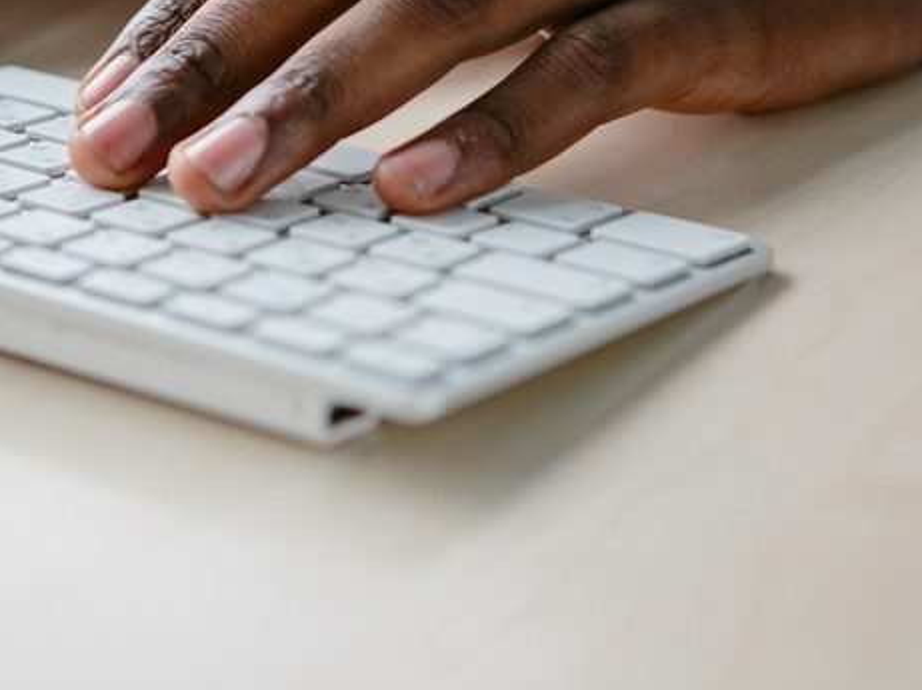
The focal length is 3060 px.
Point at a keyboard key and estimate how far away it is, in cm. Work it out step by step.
Location: (675, 237)
Endpoints: (599, 227), (747, 249)
Size in the image = sqrt((747 - 599)**2 + (249 - 227)**2) = 150 px
True size ~ 2.3 cm
Depth = focal length * true size / size in the image = 3060 * 2.3 / 150 = 46.9 cm
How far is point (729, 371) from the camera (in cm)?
44.8
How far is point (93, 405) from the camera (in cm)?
44.0
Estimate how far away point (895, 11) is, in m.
0.561
